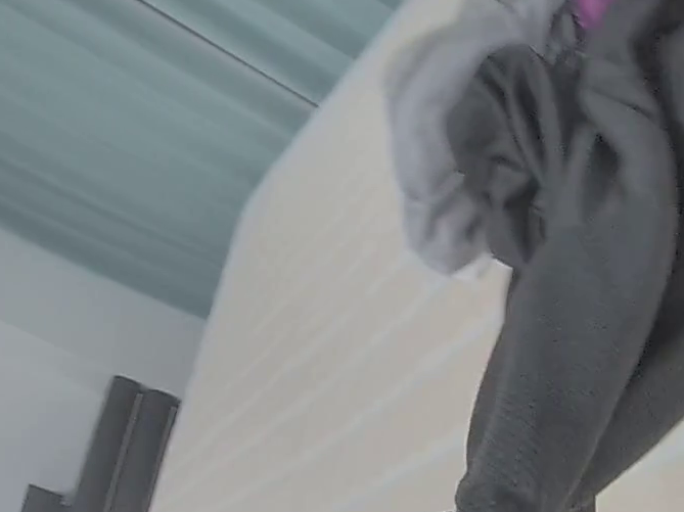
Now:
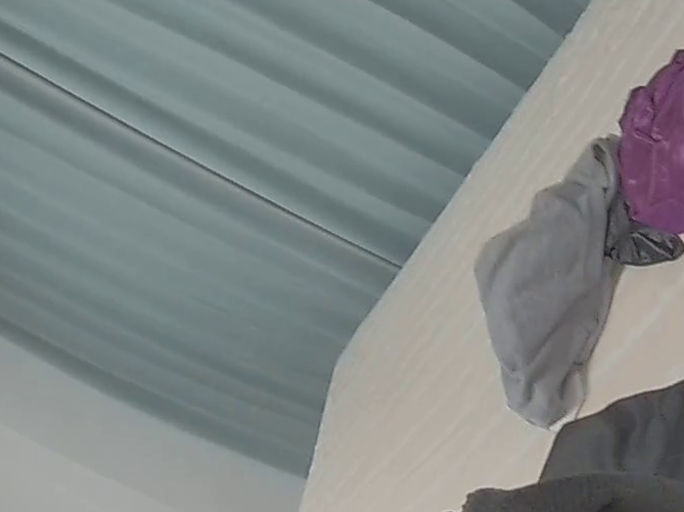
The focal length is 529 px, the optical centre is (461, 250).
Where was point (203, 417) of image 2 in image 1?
[111, 262]
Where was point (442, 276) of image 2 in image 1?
[358, 111]
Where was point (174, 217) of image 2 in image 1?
[79, 41]
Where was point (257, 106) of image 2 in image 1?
out of view
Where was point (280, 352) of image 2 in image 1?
[190, 194]
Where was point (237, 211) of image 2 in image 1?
[147, 36]
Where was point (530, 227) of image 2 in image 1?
[453, 30]
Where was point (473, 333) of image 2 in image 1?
[382, 169]
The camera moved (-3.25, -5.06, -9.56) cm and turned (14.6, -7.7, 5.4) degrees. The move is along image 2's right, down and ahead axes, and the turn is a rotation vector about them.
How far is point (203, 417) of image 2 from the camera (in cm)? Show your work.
Same point in image 1: (111, 262)
Lens distortion: too large to triangulate
Depth ≈ 254.0 cm
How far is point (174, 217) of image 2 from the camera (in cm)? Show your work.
Same point in image 1: (79, 41)
Lens distortion: too large to triangulate
Depth ≈ 186.2 cm
